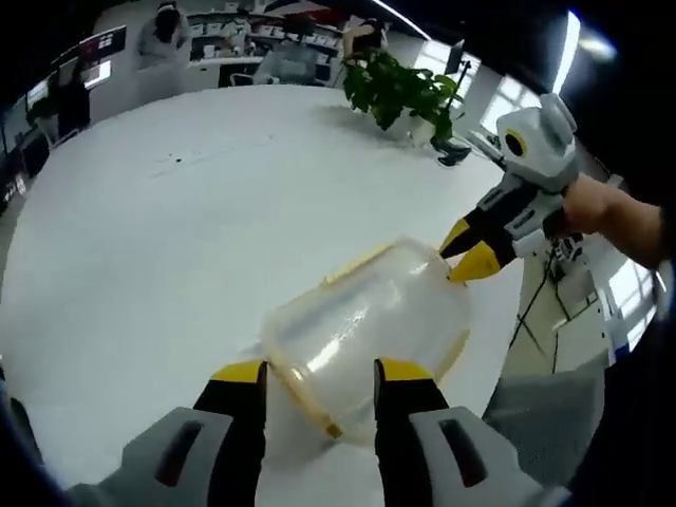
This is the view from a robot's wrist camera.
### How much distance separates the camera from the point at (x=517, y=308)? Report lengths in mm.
around 299 mm

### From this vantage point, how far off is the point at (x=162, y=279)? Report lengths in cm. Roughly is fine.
around 18 cm

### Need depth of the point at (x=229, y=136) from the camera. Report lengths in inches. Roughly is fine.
around 15 in

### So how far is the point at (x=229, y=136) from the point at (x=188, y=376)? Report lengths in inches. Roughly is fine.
around 17 in

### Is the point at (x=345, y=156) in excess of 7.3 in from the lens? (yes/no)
yes

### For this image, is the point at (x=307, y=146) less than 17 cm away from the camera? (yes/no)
no

